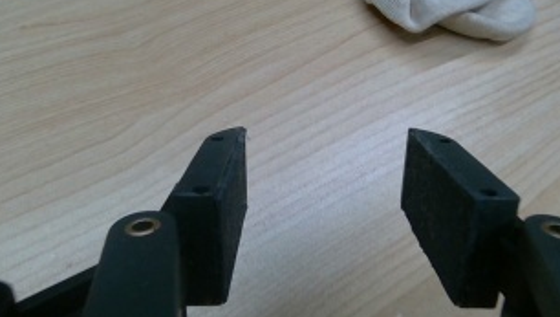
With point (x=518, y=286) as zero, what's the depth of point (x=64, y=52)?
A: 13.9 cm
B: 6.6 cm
A
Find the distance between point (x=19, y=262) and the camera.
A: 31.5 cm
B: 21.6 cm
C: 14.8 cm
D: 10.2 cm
C
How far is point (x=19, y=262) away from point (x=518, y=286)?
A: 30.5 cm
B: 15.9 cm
B
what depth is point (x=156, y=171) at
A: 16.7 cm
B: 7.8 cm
A
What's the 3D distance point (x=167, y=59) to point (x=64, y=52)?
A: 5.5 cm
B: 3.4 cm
A
